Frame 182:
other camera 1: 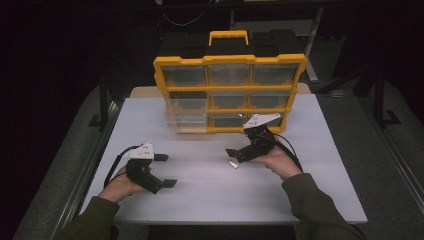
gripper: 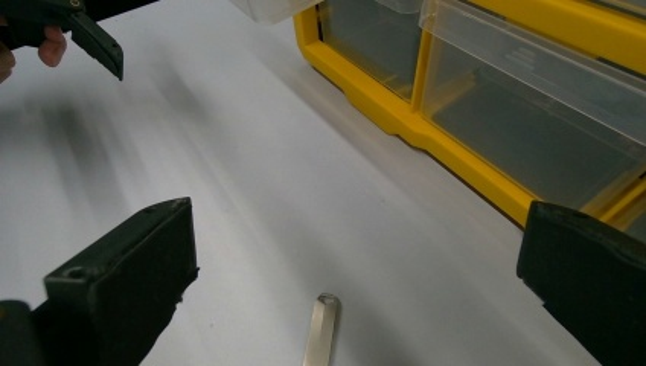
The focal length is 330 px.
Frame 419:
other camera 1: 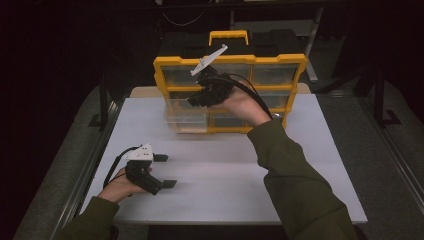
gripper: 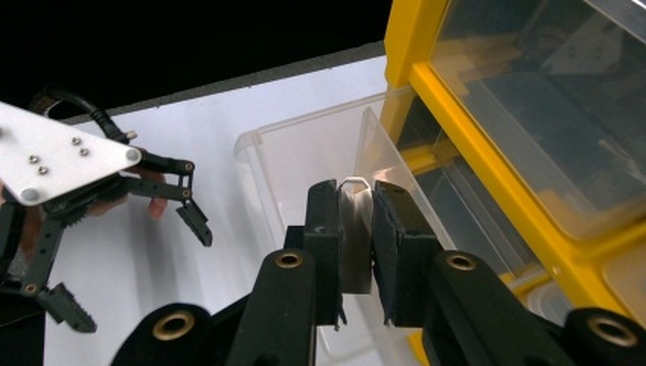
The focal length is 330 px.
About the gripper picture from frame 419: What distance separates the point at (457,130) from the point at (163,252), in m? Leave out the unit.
0.307
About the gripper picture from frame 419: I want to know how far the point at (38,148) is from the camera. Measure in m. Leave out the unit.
0.181
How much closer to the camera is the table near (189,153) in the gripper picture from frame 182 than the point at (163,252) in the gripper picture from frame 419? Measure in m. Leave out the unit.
0.078
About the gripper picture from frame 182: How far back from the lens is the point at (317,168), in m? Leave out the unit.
0.241
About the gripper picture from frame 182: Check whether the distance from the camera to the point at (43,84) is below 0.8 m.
yes
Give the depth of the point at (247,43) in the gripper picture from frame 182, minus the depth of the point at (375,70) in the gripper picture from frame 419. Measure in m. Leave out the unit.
-0.151
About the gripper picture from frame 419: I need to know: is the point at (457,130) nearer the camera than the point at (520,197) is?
no
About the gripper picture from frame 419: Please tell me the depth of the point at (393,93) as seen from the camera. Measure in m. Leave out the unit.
0.196
